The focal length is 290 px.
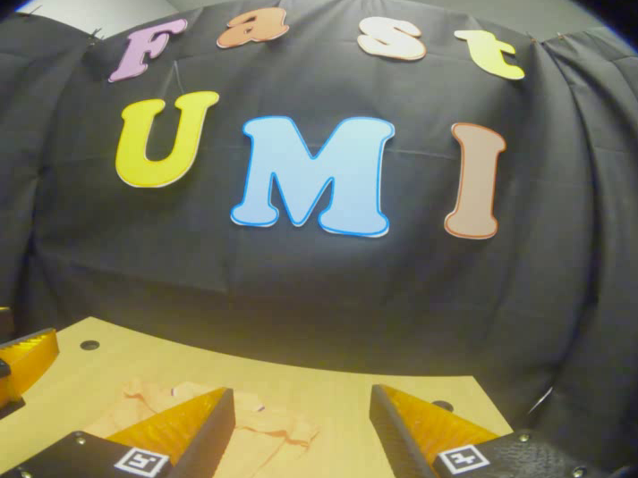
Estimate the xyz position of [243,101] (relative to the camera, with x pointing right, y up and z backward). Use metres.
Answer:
(-0.184, 0.406, -0.642)

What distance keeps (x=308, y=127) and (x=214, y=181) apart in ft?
0.855

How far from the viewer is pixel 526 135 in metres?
0.571

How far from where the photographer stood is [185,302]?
2.023 ft

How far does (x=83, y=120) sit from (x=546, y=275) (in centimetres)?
145.1

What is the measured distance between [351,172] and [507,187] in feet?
1.266

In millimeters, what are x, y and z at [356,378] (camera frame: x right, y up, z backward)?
(88, -348, -564)

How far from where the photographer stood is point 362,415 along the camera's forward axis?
43.0cm

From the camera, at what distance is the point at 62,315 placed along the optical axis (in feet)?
2.023

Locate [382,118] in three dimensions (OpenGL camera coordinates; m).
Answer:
(0.150, 0.323, -0.608)

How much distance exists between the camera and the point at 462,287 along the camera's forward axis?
591 millimetres

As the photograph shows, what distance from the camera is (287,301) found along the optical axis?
1.988 feet

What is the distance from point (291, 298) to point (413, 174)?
410 millimetres

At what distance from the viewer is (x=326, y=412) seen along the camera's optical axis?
0.432 m

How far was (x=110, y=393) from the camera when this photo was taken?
34.8 cm

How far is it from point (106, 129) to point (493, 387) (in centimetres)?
139.1

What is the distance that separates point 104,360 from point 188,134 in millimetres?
653

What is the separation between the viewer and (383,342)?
1.972 feet
